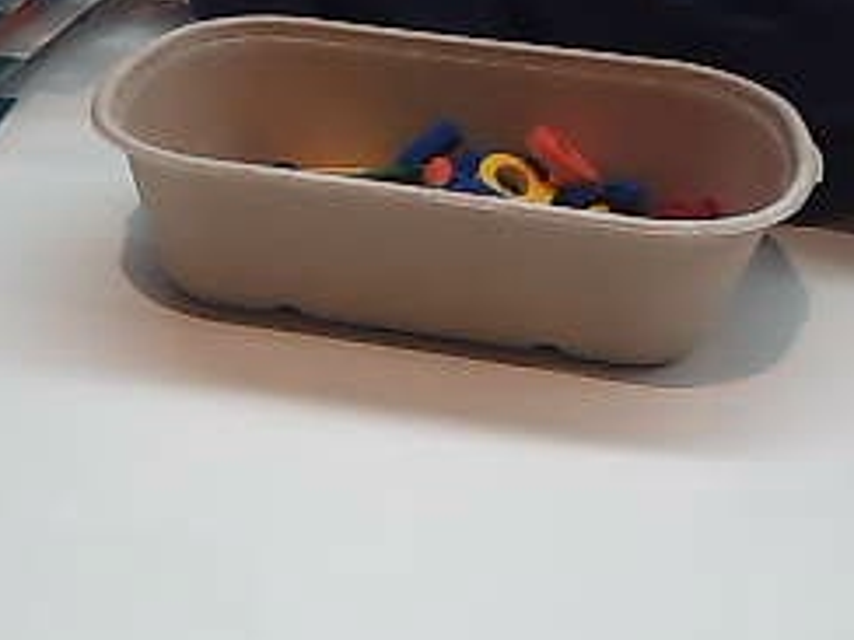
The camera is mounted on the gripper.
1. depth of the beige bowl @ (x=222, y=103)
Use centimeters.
47.5 centimeters
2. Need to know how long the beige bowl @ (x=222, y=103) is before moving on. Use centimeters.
16.3 centimeters
